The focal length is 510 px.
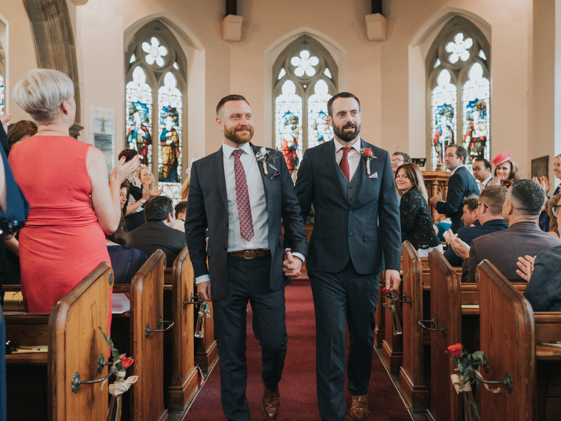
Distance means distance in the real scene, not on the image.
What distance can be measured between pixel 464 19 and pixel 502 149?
9.32 feet

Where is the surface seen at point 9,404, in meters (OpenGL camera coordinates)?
(-1.00, -0.71, -1.91)

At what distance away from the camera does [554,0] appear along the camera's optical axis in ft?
25.2

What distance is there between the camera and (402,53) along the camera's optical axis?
1042cm

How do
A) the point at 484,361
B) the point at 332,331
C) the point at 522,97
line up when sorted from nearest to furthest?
the point at 484,361 < the point at 332,331 < the point at 522,97

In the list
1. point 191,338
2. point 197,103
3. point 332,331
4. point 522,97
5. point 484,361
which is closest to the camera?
point 484,361

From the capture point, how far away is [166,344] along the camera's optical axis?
10.7ft

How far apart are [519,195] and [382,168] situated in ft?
2.29

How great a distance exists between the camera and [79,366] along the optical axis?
178 cm

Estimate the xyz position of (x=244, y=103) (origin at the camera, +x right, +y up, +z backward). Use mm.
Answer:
(-182, 543, -2610)

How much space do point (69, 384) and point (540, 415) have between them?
162 centimetres

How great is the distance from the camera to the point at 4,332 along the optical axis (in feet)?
4.47

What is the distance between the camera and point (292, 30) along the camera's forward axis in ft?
35.9

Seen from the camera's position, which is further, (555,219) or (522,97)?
(522,97)

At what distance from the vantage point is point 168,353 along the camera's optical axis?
332 centimetres

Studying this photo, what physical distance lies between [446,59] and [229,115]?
29.6 feet

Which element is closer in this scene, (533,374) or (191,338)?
(533,374)

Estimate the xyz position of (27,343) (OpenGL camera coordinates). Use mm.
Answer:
(-901, -474, -1845)

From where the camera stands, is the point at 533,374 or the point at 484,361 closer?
the point at 533,374

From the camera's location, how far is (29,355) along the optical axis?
1.72 meters

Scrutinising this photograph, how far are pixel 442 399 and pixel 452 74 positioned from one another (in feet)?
29.7

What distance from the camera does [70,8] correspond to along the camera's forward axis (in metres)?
7.72

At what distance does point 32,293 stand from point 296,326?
3274 mm
